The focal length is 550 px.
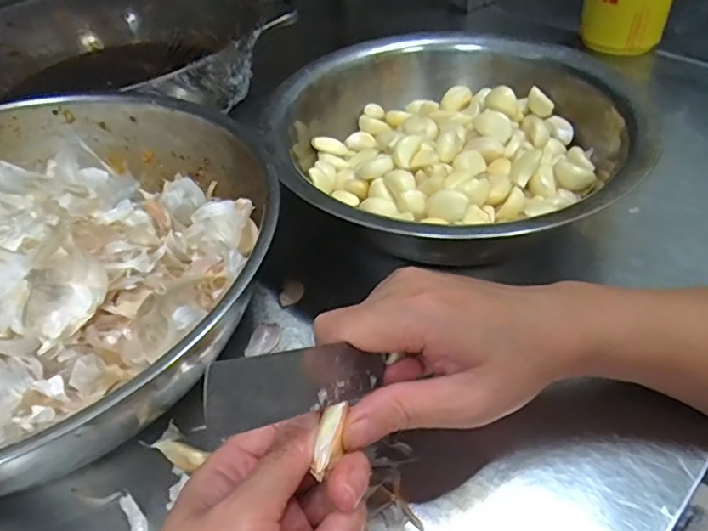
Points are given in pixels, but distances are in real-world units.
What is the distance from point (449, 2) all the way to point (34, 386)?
0.775 metres

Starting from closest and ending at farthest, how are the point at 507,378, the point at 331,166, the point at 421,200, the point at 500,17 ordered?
the point at 507,378, the point at 421,200, the point at 331,166, the point at 500,17

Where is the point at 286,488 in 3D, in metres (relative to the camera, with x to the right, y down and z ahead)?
(-0.024, 0.082, 0.205)

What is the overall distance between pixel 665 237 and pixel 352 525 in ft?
1.084

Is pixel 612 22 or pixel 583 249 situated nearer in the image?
pixel 583 249

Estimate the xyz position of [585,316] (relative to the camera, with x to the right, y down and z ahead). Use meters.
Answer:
(0.111, 0.024, 0.257)

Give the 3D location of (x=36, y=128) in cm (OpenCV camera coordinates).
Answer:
(-25.2, -10.9, 45.4)

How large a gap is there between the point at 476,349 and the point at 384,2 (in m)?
0.888

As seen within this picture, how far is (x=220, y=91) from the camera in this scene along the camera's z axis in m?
0.534

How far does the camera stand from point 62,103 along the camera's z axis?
44.6 centimetres

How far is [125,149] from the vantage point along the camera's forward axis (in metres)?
0.466

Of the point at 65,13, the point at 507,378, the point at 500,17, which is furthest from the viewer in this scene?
the point at 500,17

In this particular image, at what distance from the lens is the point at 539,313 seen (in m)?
0.253

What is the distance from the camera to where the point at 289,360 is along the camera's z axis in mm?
202

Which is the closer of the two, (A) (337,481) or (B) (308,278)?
(A) (337,481)

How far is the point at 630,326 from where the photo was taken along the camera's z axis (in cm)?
25.6

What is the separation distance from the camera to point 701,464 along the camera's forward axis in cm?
28.0

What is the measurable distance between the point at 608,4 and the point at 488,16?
0.204 metres

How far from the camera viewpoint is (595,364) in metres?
0.260

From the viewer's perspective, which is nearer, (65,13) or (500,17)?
(65,13)

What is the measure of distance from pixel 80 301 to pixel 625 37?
0.646m

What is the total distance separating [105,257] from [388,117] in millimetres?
276

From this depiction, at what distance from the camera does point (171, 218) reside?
382 millimetres
